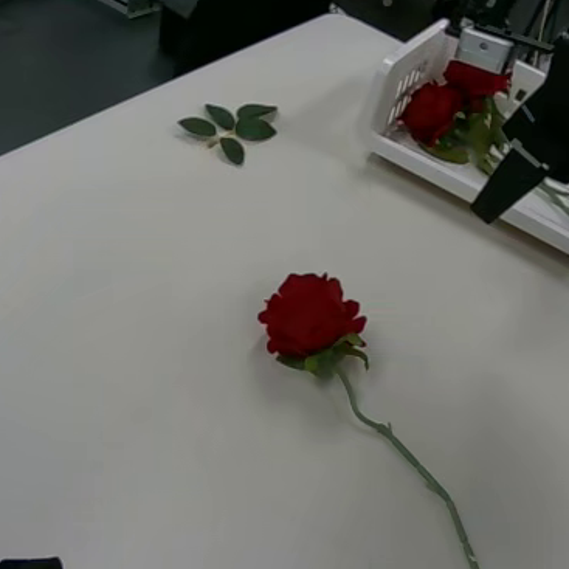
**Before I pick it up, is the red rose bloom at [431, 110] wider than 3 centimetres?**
Yes.

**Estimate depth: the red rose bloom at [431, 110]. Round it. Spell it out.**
Eighty centimetres.

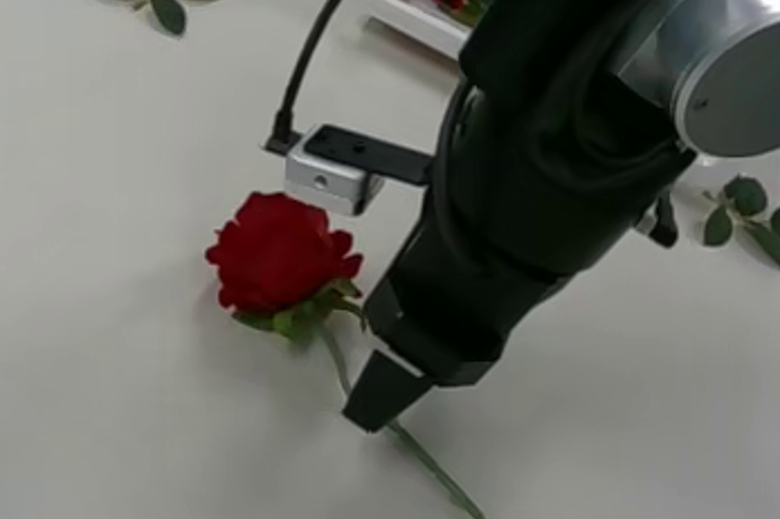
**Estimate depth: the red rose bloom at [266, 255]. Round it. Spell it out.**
Forty-nine centimetres.

